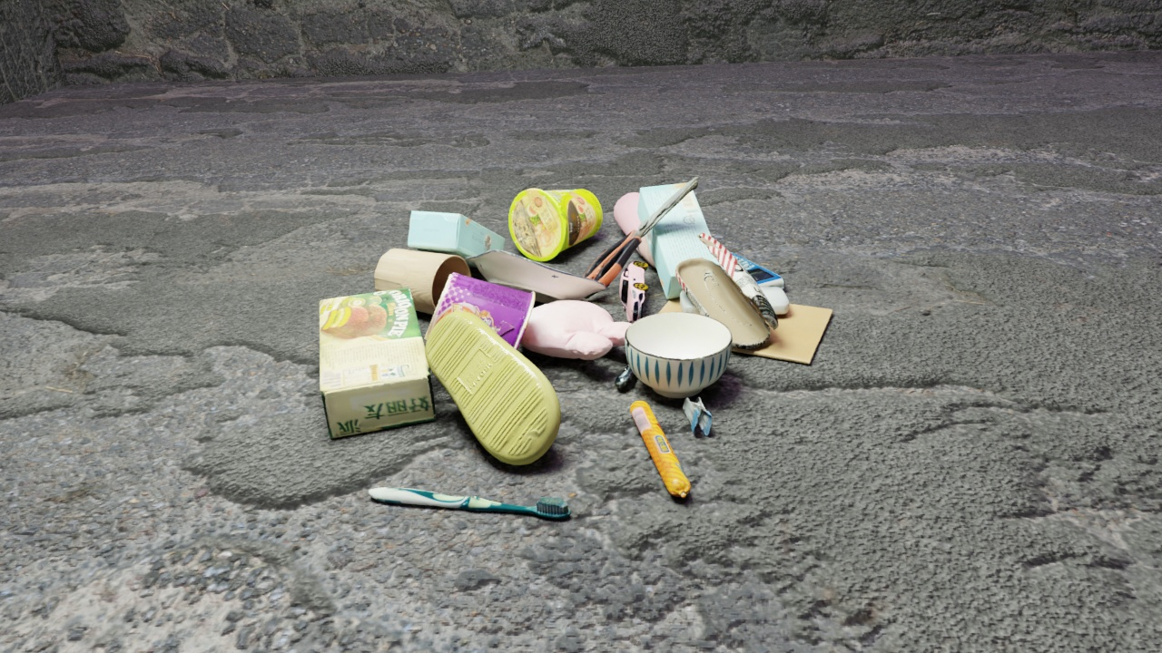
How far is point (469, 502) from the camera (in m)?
0.742
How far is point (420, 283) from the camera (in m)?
1.097
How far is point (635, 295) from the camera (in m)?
1.077
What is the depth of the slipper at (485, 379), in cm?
84.9
